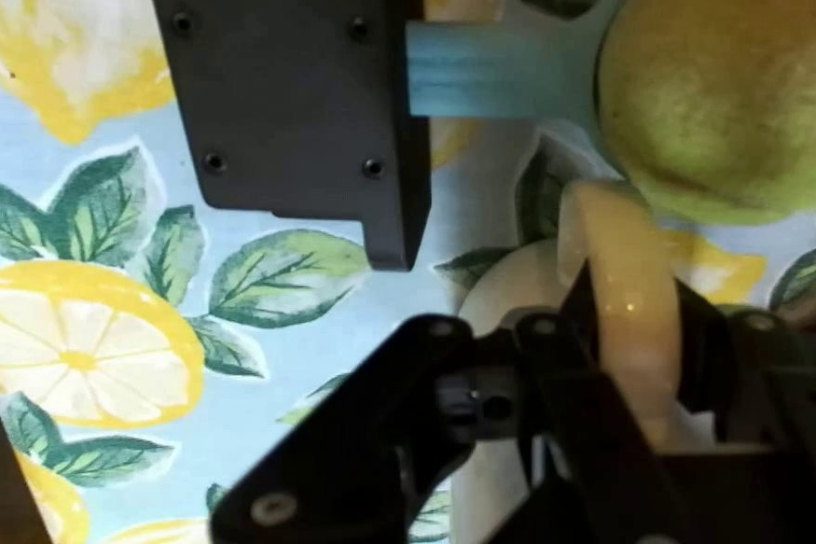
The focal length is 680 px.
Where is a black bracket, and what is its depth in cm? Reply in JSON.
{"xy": [286, 8], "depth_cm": 13.5}
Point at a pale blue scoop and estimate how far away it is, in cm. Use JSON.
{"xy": [489, 69], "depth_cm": 15.5}
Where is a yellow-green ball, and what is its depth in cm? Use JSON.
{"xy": [758, 57], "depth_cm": 12.6}
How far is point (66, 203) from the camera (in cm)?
20.7
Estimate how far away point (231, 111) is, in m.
0.146
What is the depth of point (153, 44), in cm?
18.3
